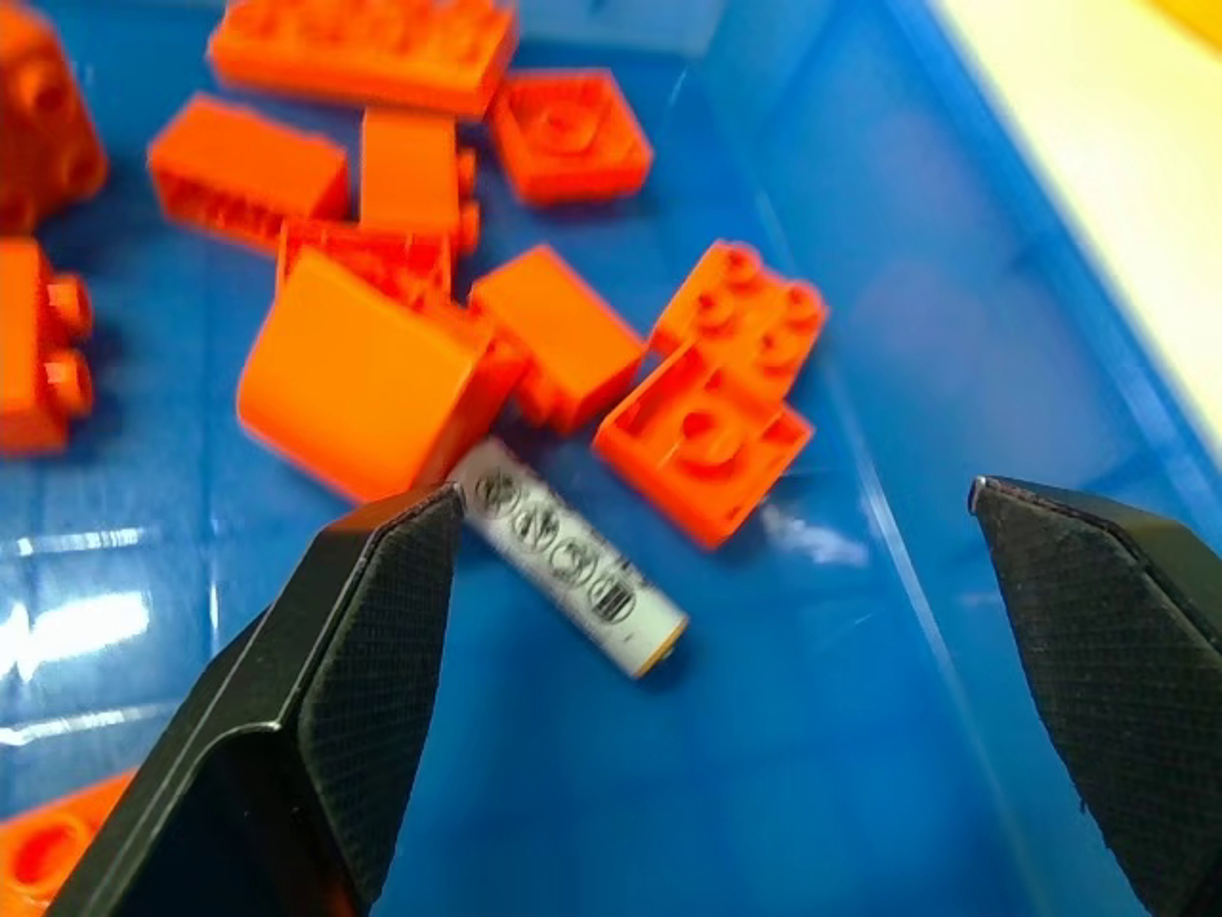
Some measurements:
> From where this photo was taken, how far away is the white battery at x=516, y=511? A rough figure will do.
It's about 13 cm away.
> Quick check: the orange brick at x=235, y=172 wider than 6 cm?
nope
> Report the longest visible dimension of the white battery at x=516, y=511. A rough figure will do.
close to 5 cm
